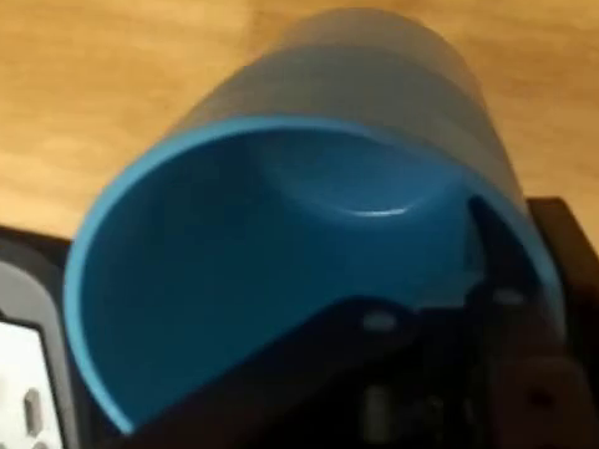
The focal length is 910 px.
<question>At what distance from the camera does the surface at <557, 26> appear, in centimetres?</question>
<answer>about 27.9 cm</answer>
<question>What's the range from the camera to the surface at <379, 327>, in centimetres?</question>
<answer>about 11.9 cm</answer>
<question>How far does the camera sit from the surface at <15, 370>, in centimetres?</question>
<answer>about 88.8 cm</answer>
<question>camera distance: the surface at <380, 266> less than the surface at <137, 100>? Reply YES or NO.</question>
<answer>YES</answer>
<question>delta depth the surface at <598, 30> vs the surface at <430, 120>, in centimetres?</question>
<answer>about 13.4 cm</answer>
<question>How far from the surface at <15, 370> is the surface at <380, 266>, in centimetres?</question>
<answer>about 74.1 cm</answer>
